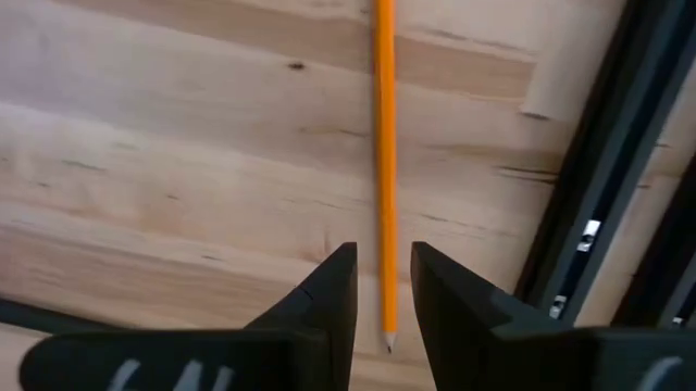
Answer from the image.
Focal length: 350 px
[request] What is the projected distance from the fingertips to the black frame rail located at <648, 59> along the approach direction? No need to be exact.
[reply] 2 inches
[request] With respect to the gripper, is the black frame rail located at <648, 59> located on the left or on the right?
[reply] right
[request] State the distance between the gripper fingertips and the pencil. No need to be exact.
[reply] 3 inches
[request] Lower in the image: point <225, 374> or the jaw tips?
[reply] point <225, 374>
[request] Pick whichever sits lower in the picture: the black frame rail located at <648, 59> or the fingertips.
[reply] the fingertips
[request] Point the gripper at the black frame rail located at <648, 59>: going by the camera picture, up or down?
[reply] up
